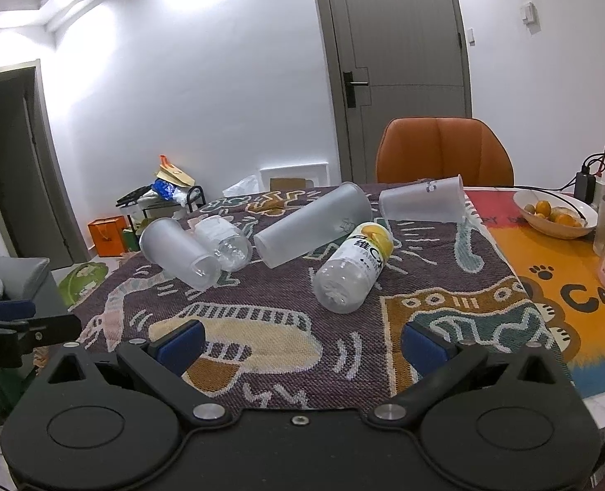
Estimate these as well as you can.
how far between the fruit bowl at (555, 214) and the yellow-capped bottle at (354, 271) 18 in
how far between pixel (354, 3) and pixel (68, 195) 107 in
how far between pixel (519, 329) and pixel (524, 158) 46 in
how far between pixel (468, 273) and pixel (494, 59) 55 in
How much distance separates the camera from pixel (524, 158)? 41 in
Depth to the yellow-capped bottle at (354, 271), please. 13 in
